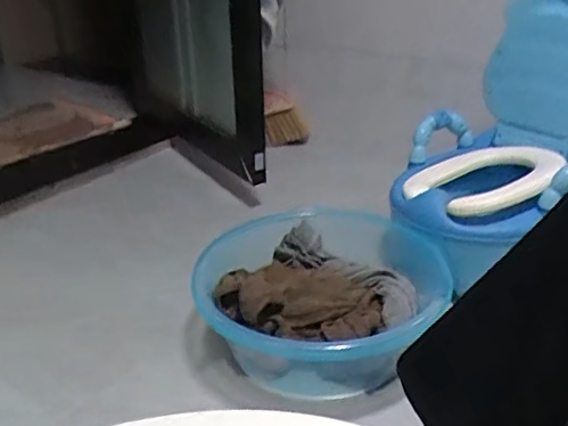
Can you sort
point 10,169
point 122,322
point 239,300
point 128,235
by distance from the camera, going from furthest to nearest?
point 10,169 → point 128,235 → point 122,322 → point 239,300

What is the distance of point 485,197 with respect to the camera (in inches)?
39.81

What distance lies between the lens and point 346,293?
3.311 feet

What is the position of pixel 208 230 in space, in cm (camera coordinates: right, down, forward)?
(-16.3, 3.8, 138.1)

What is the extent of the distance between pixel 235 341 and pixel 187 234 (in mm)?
521

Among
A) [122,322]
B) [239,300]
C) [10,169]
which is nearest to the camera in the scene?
[239,300]

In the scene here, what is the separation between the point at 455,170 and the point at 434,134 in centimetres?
7.8

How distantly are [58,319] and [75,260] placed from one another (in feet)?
0.636

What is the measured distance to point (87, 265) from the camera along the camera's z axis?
126.3 centimetres

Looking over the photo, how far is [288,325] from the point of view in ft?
3.038

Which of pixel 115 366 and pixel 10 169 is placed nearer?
pixel 115 366

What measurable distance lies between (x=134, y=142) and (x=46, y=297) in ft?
2.498

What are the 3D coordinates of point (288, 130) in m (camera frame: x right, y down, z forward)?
(0.012, -0.219, 1.695)

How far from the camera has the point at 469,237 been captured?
100.6 cm

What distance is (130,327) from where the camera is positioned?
1.042 m

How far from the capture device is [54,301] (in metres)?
1.159

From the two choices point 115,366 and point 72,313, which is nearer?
point 115,366

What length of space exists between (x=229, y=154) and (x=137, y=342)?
1.389 ft

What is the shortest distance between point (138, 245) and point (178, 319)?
0.285m

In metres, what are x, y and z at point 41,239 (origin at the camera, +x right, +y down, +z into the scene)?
(-0.512, 0.056, 1.330)

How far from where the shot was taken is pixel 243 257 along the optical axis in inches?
39.82

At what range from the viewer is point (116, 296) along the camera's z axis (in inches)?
46.18

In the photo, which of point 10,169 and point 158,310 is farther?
point 10,169
